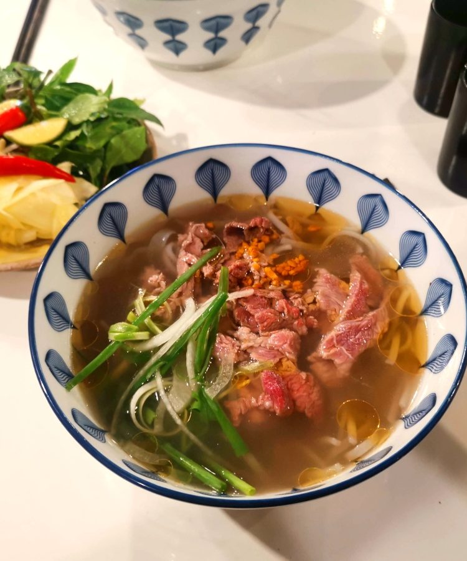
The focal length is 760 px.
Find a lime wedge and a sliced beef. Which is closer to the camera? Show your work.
Lime wedge: pixel (37, 132), depth ≈ 42.8 cm
Sliced beef: pixel (280, 396), depth ≈ 34.4 cm
Compare the depths: 34.4 < 42.8
Answer: sliced beef
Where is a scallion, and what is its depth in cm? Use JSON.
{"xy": [143, 317], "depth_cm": 34.9}
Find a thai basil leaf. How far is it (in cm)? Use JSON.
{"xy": [130, 110], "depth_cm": 44.4}
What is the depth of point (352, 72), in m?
0.512
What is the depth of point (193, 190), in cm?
39.8
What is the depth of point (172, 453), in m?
0.326
